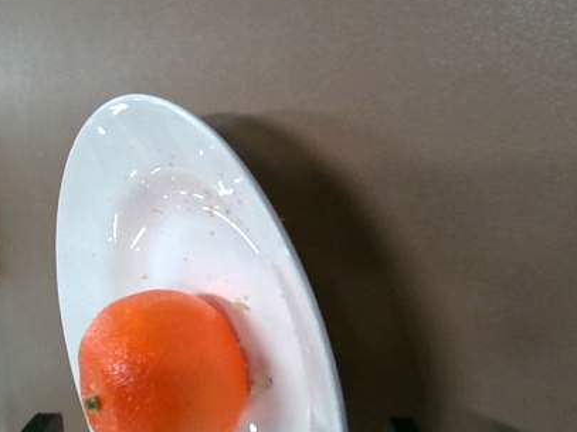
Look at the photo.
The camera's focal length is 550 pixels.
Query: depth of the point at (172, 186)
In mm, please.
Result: 240 millimeters.
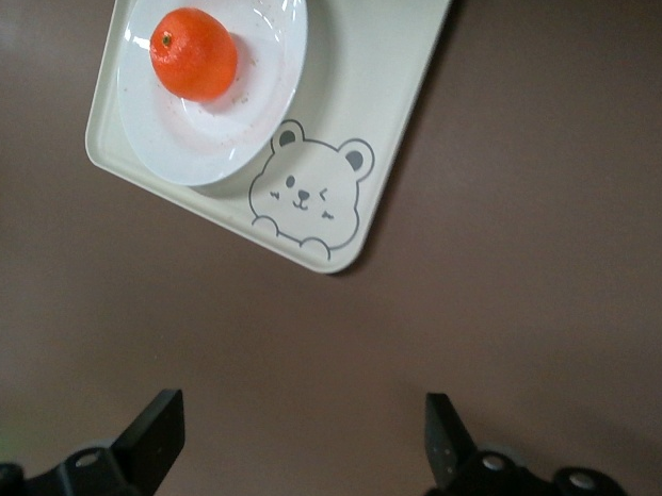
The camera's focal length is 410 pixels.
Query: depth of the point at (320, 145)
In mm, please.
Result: 350 millimeters.
